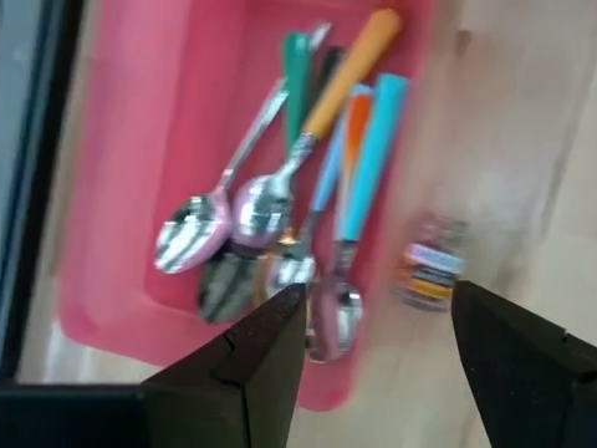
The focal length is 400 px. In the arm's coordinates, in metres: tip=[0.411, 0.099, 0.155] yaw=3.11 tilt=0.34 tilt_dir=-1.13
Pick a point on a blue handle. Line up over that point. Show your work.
Blue handle: at (393, 85)
Where the gripper would land: (398, 244)
Offset right in the picture ~ -0.003 m
Offset up in the picture ~ 0.103 m
Picture right, in the arm's axes = (cos(yaw), sin(yaw)) = (cos(3.11), sin(3.11)) = (-1.000, 0.032)
Picture up, in the arm's axes = (-sin(yaw), cos(yaw)) = (-0.032, -1.000)
Move = offset right * picture right + offset up * picture up = -0.003 * (-1.000, 0.032) + 0.103 * (-0.032, -1.000) = (0.000, -0.103) m
Goal = tip + move = (0.411, 0.099) + (0.000, -0.103) = (0.411, -0.004) m
Length of the move = sqrt(0.000**2 + (-0.103)**2) = 0.103 m
Lined up before the move (within 0.02 m)? 0.103 >= 0.02, so no
